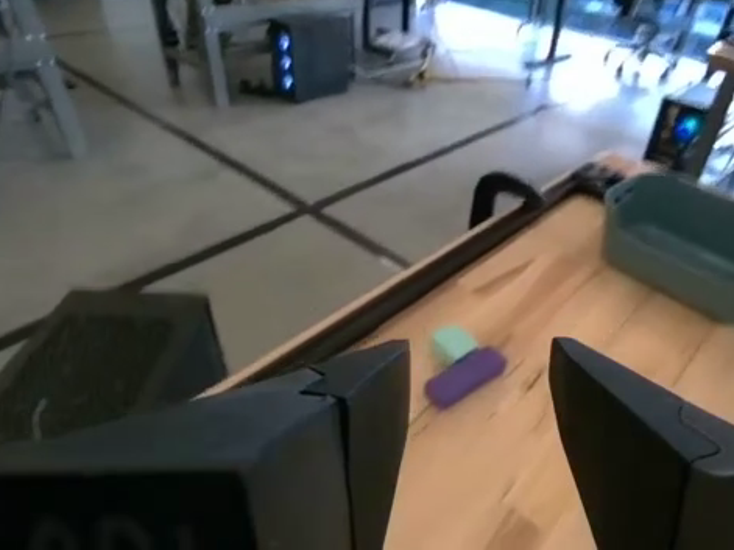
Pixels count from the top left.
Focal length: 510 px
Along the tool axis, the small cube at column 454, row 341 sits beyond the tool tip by 31.0 centimeters.
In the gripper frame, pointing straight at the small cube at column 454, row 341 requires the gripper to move down.
